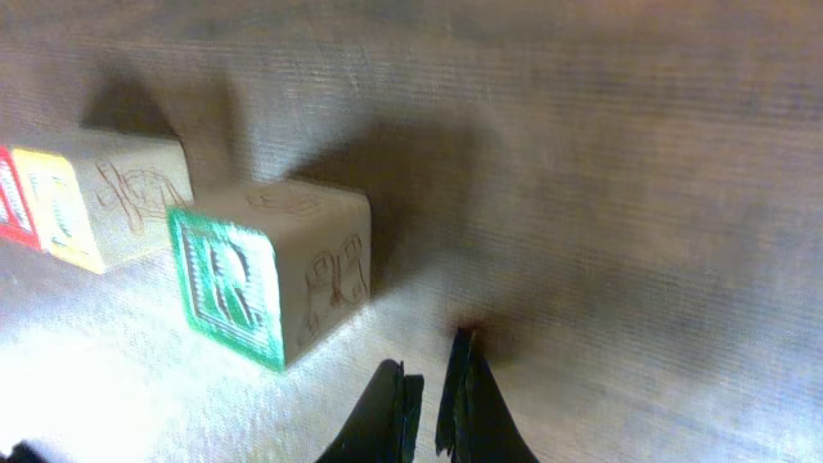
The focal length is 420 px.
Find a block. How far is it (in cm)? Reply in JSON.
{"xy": [273, 239], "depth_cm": 7.4}
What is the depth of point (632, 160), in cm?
6.8
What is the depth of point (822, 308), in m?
0.06
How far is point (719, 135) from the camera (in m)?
0.06
